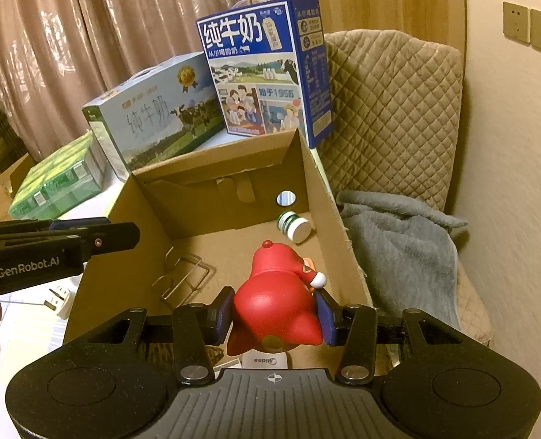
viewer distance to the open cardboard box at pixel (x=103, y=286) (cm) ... 22
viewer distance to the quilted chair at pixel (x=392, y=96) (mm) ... 533
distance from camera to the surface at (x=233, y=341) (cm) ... 11
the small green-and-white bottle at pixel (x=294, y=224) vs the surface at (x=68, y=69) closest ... small green-and-white bottle at pixel (x=294, y=224)
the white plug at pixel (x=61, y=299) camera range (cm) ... 32
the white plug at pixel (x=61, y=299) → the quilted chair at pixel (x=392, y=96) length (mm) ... 756
